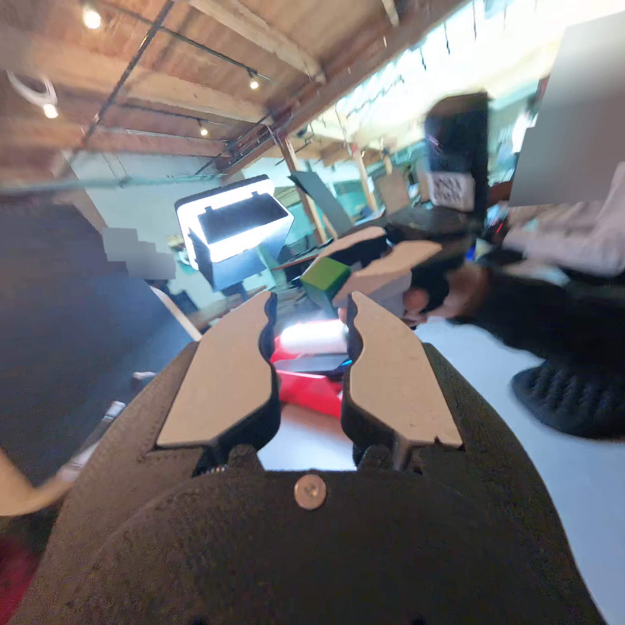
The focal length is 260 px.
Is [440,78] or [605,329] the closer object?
[605,329]

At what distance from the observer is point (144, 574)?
0.132ft

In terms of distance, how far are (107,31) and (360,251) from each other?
4010mm

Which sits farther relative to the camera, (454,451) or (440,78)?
(440,78)

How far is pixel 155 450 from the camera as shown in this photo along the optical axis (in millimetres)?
60

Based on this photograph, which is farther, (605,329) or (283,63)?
(283,63)

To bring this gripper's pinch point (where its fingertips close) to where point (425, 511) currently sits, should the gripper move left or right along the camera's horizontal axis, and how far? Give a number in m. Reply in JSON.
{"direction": "right", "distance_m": 0.021}

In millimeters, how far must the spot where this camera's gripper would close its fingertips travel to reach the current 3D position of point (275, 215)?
443

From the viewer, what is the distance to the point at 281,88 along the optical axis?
453.5 centimetres

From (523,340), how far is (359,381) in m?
0.277

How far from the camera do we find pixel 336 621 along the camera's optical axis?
0.120ft

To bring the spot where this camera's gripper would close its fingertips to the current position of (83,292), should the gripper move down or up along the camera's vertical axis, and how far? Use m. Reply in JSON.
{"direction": "up", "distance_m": 0.026}

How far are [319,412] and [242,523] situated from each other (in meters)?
0.505

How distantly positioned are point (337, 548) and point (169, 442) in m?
0.043

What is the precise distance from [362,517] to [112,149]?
17.646ft

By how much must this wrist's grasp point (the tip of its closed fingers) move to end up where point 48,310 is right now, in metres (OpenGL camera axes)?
(-0.430, -0.005, -0.283)

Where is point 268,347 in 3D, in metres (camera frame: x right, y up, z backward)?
(-0.017, -0.013, -0.099)

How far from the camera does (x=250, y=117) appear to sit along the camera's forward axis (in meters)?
4.481

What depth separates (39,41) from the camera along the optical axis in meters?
2.282

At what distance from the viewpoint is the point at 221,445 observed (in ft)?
0.206

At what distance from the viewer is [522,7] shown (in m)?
3.820

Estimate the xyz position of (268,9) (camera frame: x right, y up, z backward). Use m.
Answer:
(-0.501, 3.462, -3.000)

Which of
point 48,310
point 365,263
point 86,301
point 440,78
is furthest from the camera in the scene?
point 440,78

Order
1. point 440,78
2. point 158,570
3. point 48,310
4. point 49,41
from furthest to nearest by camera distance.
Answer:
point 440,78 > point 49,41 > point 48,310 > point 158,570

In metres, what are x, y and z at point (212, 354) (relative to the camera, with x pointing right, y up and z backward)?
(-0.033, -0.014, -0.087)

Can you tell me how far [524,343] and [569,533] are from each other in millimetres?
170

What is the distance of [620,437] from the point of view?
0.285 m
